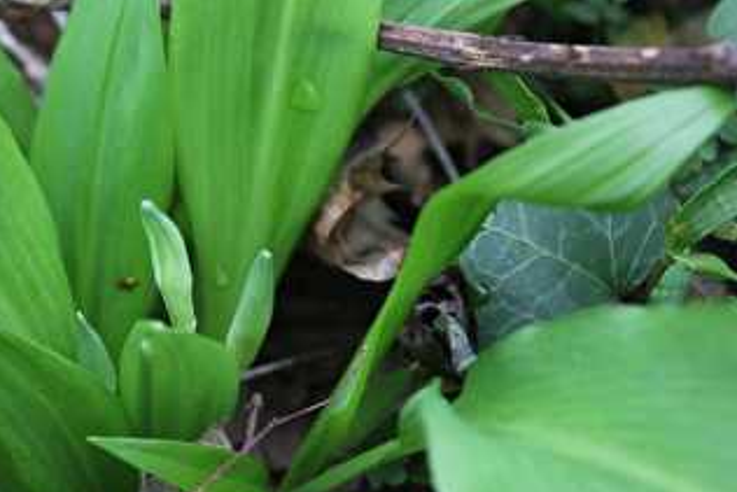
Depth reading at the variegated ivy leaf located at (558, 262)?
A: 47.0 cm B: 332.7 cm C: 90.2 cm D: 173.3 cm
A
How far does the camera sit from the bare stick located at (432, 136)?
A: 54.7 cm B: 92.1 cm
A
